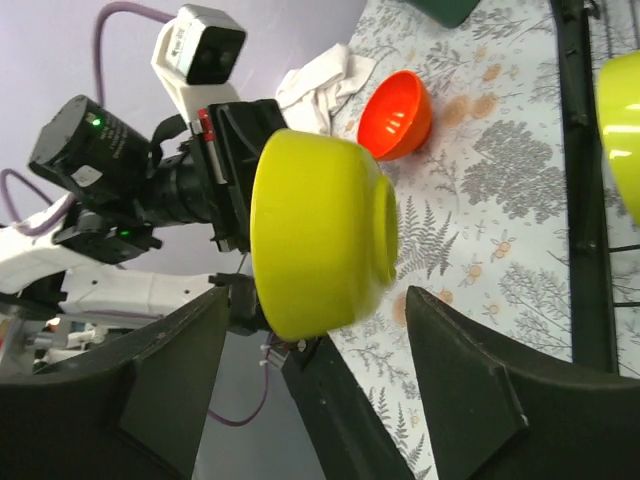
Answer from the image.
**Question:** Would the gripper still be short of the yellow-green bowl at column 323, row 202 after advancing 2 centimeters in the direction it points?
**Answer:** Yes.

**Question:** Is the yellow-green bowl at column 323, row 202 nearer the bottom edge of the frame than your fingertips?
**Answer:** No.

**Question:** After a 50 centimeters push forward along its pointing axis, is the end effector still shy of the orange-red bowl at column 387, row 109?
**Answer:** No.

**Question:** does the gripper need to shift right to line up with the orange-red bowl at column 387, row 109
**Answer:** Yes.

